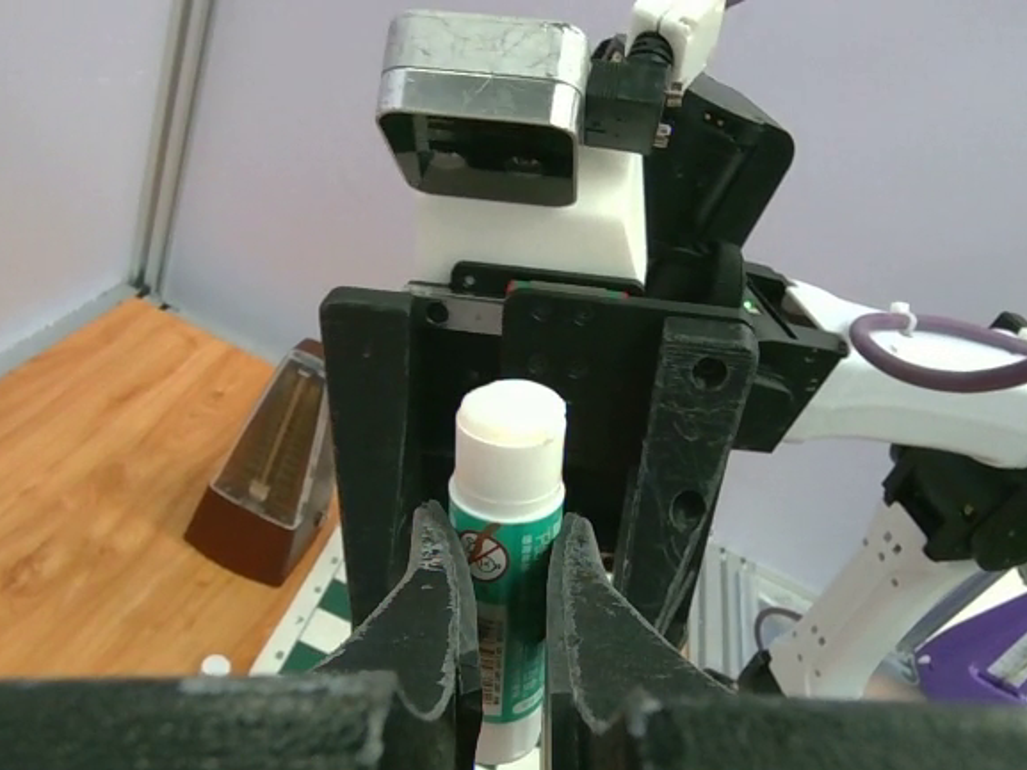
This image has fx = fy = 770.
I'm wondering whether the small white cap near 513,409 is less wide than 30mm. Yes
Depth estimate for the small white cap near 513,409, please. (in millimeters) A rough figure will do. About 116mm
